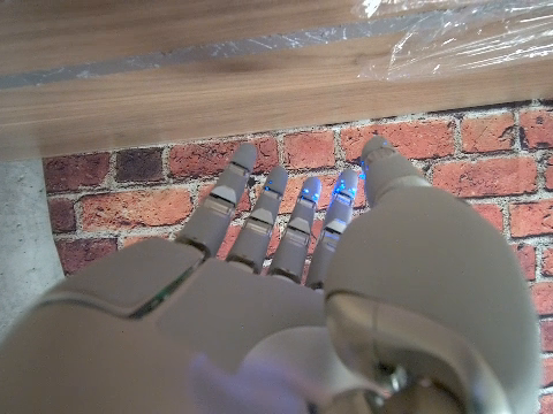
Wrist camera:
- Tell me: the spot at 75,240 or the spot at 322,76, which is nearer the camera?
- the spot at 322,76
- For this image, determine the depth of the spot at 501,147. Measure in millimeters. Roughly is fine. Write numbers in words.
- three hundred eighty-eight millimetres
- Say how much deeper the spot at 119,201 sits than the spot at 207,99. Measure in millimeters. Roughly is fine. Write numbers in words.
- one hundred ninety-eight millimetres
- distance from the spot at 501,147 to the spot at 29,163? Measure in millimeters. Roughly is fine. Write numbers in words.
- eight hundred sixty-eight millimetres
- How far is the spot at 75,240 to the spot at 119,201? Measure in millimeters. Roughly is fine. Write numbers in words.
- one hundred one millimetres
- From where this photo was taken, how far away is the spot at 346,155? Measure in millimeters. Roughly is fine. Write numbers in words.
- four hundred twenty-one millimetres
